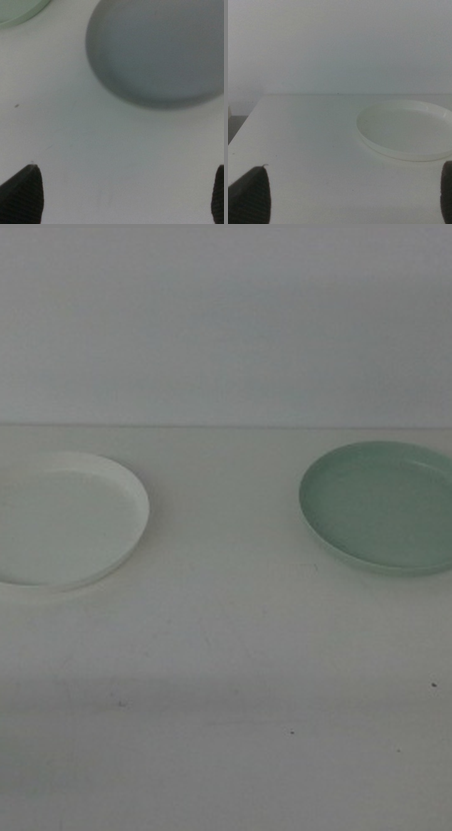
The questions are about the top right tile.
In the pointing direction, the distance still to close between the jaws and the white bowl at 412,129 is 341 millimetres.
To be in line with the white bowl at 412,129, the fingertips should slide 112 millimetres right.
